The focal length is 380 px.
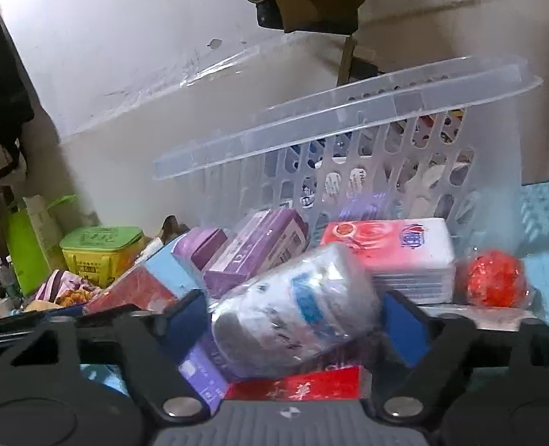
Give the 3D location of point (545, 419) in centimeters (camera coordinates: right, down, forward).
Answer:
(4.4, 3.3, 4.4)

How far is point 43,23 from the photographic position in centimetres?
95.2

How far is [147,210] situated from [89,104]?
392mm

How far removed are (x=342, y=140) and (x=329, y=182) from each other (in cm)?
3.1

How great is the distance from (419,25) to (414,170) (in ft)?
2.76

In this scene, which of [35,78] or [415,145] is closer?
[415,145]

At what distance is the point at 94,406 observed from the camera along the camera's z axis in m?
0.05

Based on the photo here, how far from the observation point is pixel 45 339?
3.08 inches

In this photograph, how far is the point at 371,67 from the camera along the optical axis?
0.86m

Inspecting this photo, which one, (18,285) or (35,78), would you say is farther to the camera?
(18,285)

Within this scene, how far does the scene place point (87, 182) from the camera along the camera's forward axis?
114.1cm

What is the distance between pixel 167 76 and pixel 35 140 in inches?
22.66

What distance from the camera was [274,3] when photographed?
0.69 meters

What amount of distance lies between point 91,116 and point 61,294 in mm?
548

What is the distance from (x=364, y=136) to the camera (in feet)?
0.66

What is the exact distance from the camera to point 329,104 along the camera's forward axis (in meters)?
0.37

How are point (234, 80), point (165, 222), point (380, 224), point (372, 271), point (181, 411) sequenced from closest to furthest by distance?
1. point (181, 411)
2. point (372, 271)
3. point (380, 224)
4. point (234, 80)
5. point (165, 222)

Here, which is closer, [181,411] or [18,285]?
[181,411]

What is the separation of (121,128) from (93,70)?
8.40 inches

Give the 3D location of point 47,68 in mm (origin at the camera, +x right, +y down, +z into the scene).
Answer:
(-765, -501, 1011)

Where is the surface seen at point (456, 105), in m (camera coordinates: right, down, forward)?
(0.089, -0.058, 0.163)

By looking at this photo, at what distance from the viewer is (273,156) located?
0.23 m

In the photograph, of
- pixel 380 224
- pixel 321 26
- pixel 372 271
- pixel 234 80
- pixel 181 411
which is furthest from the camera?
pixel 234 80
